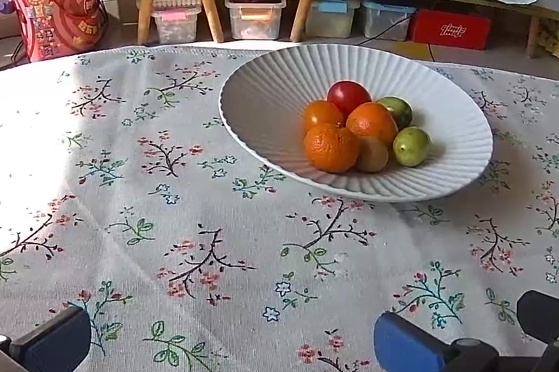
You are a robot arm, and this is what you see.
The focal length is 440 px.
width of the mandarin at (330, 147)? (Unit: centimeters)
approximately 3.6 cm
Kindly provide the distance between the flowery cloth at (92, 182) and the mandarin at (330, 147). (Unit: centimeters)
approximately 16.7 cm
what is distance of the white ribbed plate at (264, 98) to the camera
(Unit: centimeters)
approximately 34.1 cm
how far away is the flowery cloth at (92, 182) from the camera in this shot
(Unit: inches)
approximately 12.1 in
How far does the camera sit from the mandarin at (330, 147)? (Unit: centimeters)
approximately 26.9 cm
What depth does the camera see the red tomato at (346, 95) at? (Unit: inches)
approximately 12.8 in
